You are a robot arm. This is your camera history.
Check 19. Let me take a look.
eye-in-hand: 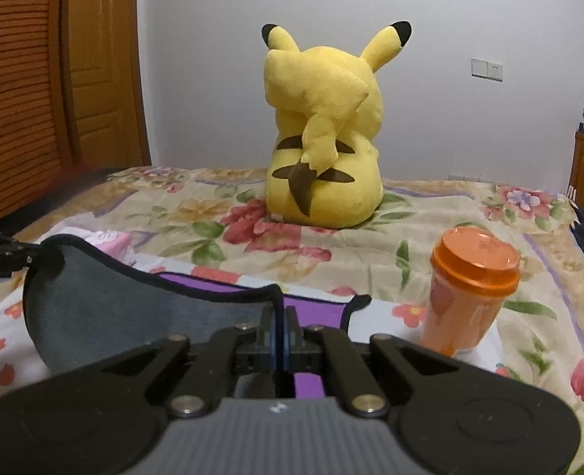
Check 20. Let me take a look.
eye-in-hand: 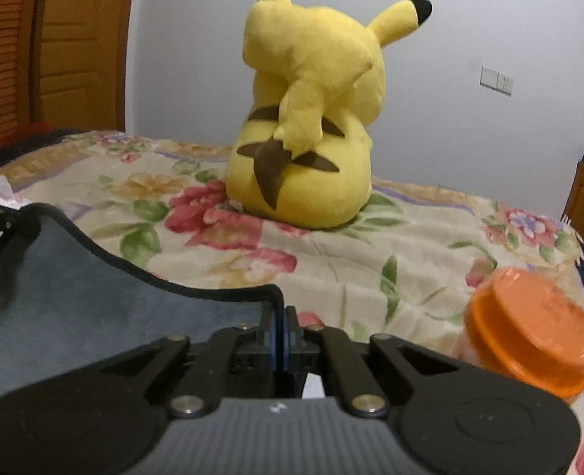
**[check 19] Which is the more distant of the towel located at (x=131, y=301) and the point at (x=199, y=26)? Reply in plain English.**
Farther: the point at (x=199, y=26)

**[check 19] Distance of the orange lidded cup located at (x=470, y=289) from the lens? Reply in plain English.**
About 19.8 cm.

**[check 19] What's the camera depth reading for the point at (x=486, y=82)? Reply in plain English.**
It's about 114.3 cm away.

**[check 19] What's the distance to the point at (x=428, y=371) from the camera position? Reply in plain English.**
7.0 cm from the camera.

